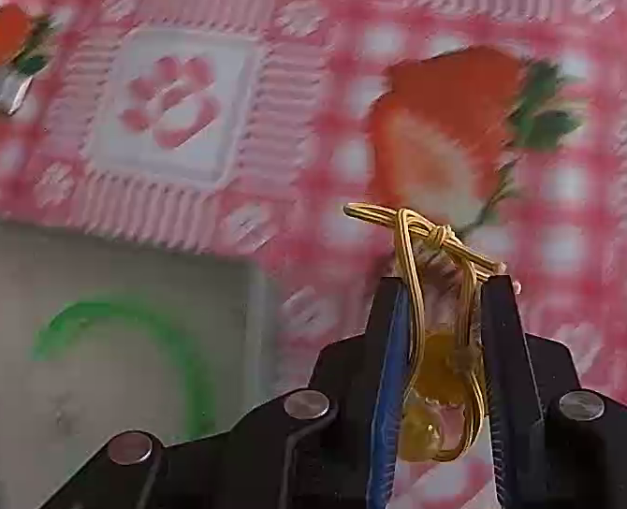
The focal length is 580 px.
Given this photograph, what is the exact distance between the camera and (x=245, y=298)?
0.680ft

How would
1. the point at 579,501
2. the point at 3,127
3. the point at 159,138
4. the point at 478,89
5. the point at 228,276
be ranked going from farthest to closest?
the point at 3,127, the point at 159,138, the point at 478,89, the point at 228,276, the point at 579,501

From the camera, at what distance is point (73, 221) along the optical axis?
0.239 metres

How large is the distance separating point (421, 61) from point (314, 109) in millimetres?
48

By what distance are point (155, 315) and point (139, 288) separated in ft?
0.039

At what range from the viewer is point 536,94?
8.38 inches

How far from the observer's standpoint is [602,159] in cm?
20.3

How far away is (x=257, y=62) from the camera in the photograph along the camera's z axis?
0.778ft

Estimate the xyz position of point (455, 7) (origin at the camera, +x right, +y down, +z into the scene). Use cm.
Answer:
(5.9, -10.5, 22.6)

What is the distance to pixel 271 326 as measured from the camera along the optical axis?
0.213 metres

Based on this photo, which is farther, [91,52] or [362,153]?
[91,52]

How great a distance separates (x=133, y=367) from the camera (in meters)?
0.215

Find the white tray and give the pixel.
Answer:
(65, 265)

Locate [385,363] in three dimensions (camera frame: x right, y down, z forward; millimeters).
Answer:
(11, 17, 90)

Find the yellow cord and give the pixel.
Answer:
[430,254]

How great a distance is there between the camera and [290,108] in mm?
230

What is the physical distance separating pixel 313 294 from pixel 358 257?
0.022 m

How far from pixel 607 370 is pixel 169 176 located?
18.7cm

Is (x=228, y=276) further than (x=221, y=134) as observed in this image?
No
